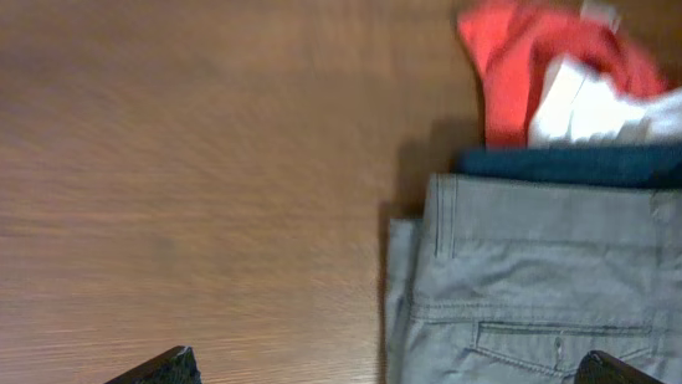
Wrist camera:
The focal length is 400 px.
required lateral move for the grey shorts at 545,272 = right
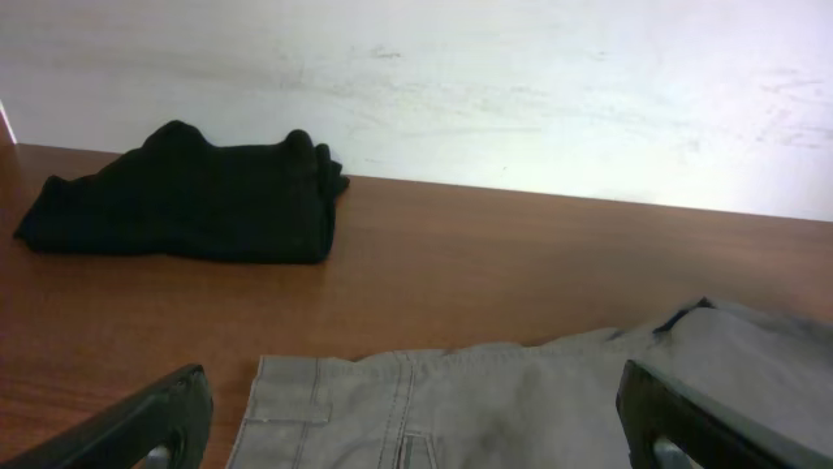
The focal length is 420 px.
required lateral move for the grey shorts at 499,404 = right
